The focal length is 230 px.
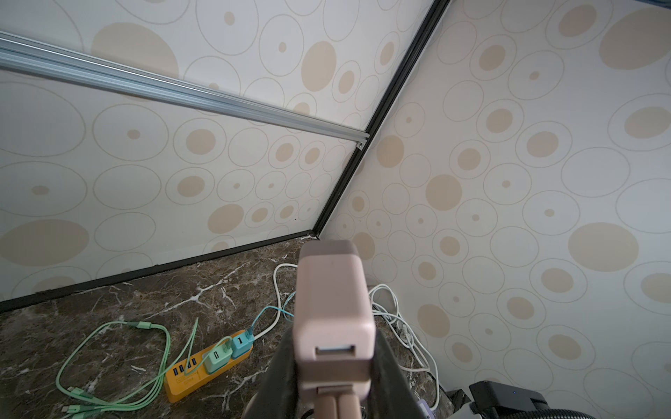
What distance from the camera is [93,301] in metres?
0.474

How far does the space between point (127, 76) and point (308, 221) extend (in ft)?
2.369

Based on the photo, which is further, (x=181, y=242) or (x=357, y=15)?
(x=181, y=242)

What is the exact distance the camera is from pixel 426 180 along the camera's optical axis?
2.487ft

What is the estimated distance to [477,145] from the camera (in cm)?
66.0

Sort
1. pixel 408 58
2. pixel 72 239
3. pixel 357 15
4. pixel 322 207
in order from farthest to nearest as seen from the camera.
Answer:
pixel 322 207 → pixel 408 58 → pixel 357 15 → pixel 72 239

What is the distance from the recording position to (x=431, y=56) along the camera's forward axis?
71.8 centimetres

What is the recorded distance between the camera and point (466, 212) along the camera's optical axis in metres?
0.695

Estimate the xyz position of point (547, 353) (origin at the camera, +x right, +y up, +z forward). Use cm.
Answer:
(55.9, -34.8, 60.5)

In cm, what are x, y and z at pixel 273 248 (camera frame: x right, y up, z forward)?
(-20.8, -12.5, 82.4)

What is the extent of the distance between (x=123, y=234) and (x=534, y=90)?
1013 millimetres

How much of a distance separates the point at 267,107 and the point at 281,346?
1.709 feet

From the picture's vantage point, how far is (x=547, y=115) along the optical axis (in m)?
0.564

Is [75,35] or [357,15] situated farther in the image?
[357,15]

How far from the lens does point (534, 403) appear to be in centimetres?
29.8

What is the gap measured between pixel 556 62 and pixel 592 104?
121 millimetres

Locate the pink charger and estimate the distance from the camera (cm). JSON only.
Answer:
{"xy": [332, 301], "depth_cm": 7.6}

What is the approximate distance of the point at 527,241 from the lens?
0.611 meters
